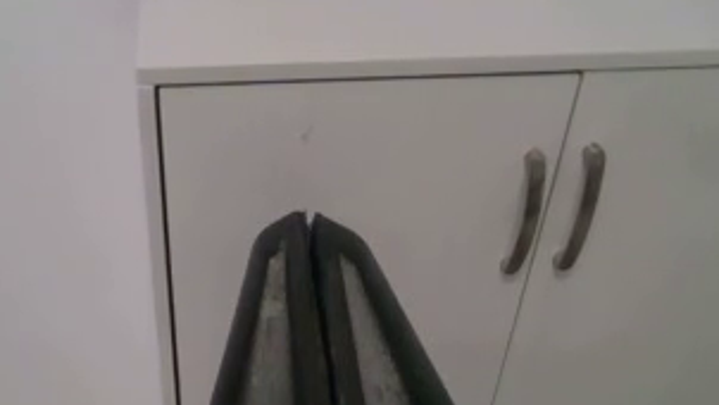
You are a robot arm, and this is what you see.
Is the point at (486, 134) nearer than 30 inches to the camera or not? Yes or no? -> yes
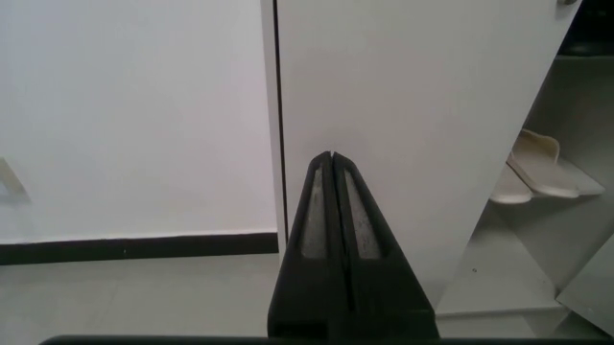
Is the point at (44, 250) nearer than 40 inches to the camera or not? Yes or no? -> yes
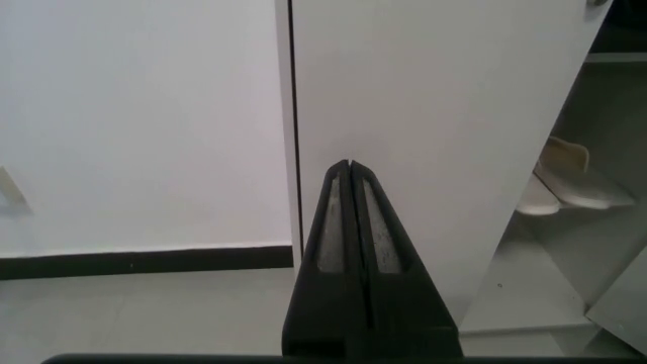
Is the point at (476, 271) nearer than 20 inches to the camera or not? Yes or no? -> yes
